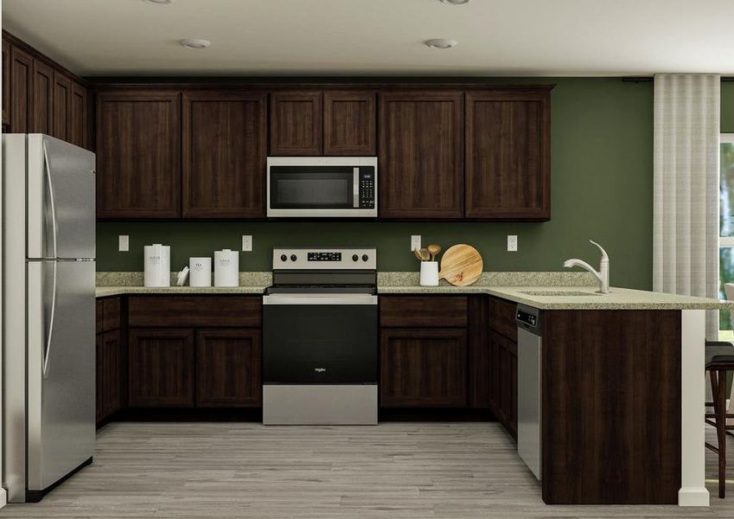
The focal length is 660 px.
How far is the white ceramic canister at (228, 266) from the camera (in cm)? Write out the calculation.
Opposite edges: (226, 249), (226, 287)
Actual size: about 27.0 cm
Size in the image = 287 - 249 = 38 px
Depth = focal length * actual size / size in the image = 660 * 27.0 / 38 = 468.9 cm
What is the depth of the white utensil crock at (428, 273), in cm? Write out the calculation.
Opposite edges: (429, 261), (429, 286)
Actual size: about 18.4 cm
Size in the image = 286 - 261 = 25 px
Depth = focal length * actual size / size in the image = 660 * 18.4 / 25 = 485.8 cm
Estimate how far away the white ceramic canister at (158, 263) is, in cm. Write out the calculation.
Opposite edges: (157, 243), (157, 287)
Actual size: about 30.9 cm
Size in the image = 287 - 243 = 44 px
Depth = focal length * actual size / size in the image = 660 * 30.9 / 44 = 463.5 cm
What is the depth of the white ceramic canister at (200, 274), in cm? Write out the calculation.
Opposite edges: (200, 256), (200, 287)
Actual size: about 21.4 cm
Size in the image = 287 - 256 = 31 px
Depth = focal length * actual size / size in the image = 660 * 21.4 / 31 = 455.6 cm
